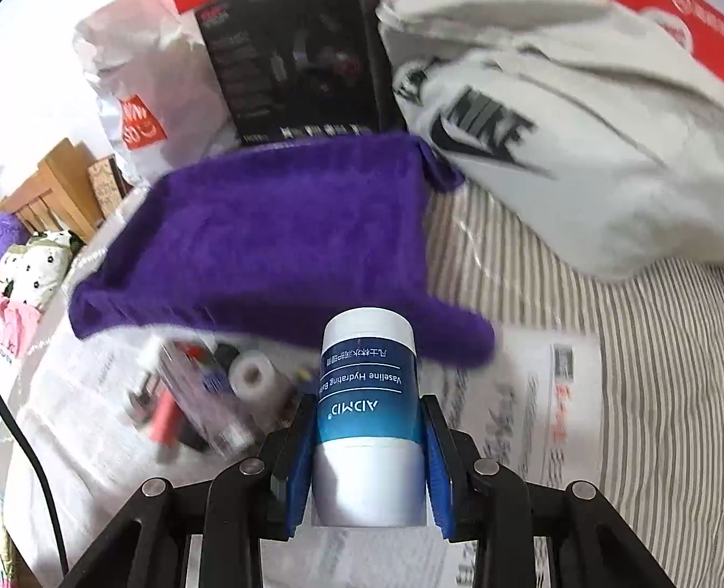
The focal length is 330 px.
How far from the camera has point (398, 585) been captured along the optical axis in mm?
116

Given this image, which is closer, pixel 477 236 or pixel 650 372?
pixel 650 372

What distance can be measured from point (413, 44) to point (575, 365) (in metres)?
0.309

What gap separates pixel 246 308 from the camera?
20.2 centimetres

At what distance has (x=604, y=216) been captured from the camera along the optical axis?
168 mm

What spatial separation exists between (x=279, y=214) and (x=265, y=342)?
0.137 metres

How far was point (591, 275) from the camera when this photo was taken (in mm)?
211

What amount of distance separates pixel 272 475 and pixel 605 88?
0.258 m

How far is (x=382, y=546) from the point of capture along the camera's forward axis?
133 mm

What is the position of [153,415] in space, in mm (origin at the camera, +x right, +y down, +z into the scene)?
(-157, 88, 200)

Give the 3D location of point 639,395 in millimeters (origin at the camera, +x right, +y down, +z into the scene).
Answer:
(183, 63, 152)

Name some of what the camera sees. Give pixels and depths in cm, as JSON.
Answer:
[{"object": "tape roll", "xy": [254, 374], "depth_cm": 18.2}, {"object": "newspaper", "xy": [524, 411], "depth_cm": 16.0}]

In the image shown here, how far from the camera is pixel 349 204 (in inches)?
11.48

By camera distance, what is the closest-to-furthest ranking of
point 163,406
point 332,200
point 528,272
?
point 163,406 → point 528,272 → point 332,200

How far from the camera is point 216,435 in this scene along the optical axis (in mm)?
156

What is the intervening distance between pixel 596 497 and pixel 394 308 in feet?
0.462

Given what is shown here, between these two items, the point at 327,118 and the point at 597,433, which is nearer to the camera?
the point at 597,433

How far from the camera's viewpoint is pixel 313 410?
101 millimetres
